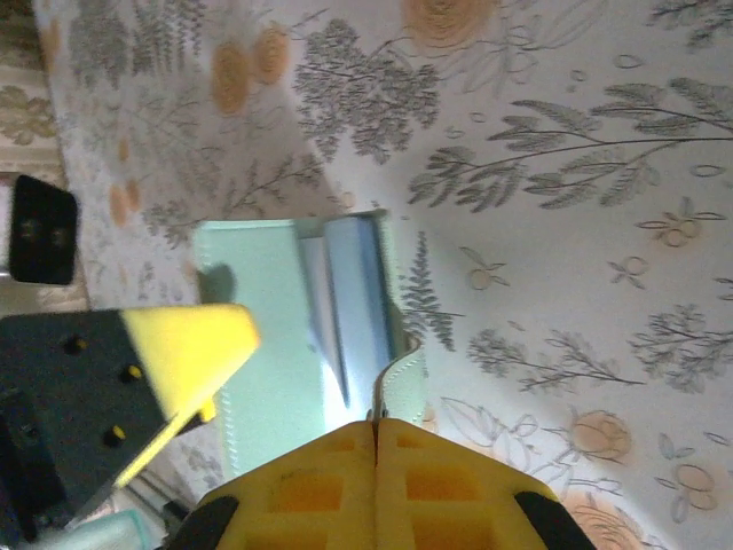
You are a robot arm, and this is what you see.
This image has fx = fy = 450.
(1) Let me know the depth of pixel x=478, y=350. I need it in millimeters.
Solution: 172 millimeters.
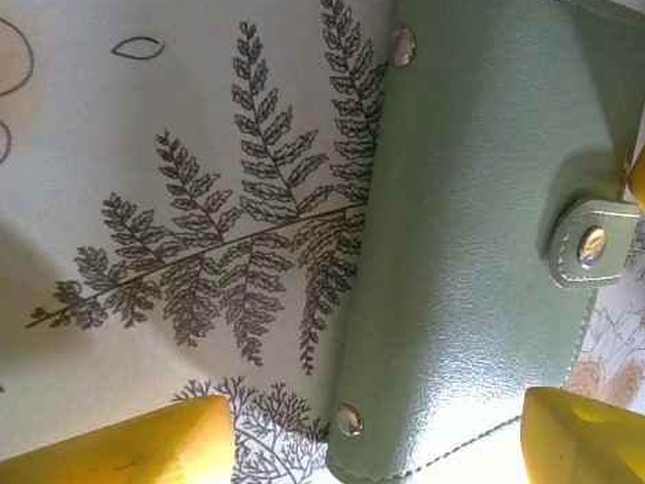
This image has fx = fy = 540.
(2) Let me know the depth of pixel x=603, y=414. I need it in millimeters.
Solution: 77 millimeters.
